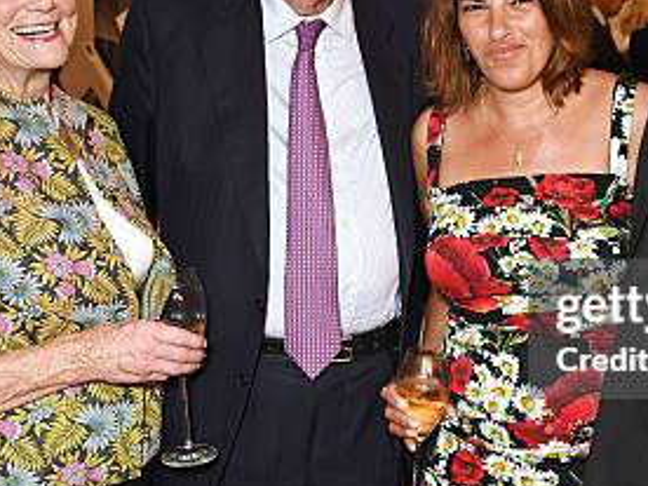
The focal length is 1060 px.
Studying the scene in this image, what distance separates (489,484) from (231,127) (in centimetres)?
81

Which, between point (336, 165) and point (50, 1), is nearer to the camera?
point (50, 1)

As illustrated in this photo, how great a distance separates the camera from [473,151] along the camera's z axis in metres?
1.97

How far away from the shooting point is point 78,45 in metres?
3.56

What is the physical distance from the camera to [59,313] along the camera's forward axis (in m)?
1.66

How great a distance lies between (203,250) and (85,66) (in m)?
1.79

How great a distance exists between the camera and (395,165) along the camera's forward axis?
2107mm

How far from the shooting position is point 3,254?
63.5 inches

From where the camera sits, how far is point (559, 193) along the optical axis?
1839 millimetres

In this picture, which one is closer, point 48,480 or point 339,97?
point 48,480

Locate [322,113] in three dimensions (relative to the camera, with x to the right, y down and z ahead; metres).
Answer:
(0.00, -0.25, 2.06)

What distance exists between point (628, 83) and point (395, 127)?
0.47 m

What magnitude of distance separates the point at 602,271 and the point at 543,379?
21cm

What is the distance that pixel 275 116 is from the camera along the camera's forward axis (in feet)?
6.81

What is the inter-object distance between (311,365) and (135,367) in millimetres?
454

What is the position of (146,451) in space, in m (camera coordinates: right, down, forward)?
(-0.29, 0.34, 1.82)

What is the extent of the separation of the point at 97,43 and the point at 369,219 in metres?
1.90

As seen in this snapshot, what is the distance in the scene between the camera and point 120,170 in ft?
6.21

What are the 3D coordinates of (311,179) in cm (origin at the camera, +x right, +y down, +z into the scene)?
(-2, -12, 202)

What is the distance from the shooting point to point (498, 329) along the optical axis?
1.87 meters

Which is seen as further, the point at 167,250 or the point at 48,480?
the point at 167,250
